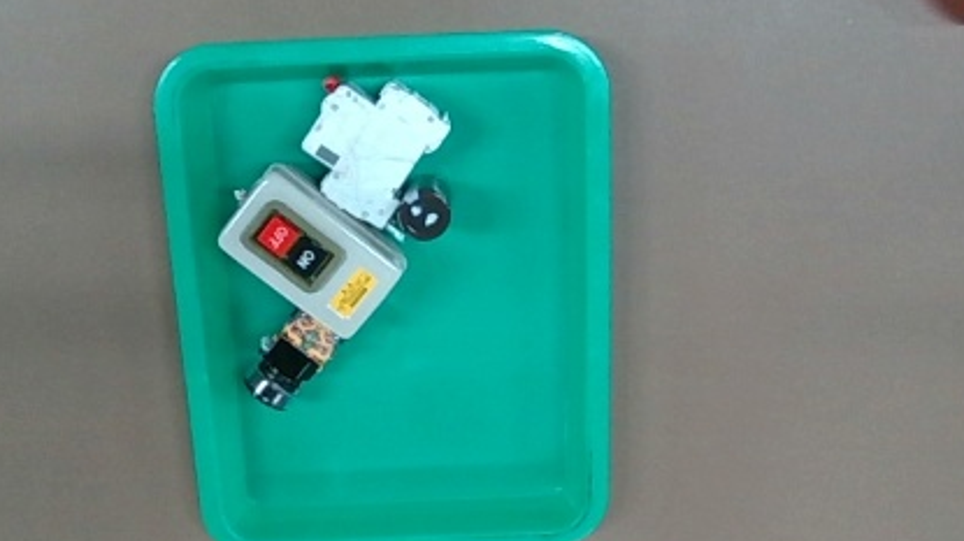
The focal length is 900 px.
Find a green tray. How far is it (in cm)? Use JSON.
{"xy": [449, 433], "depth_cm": 60.3}
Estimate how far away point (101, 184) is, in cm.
56.0
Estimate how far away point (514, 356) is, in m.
0.59
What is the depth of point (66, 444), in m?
0.60
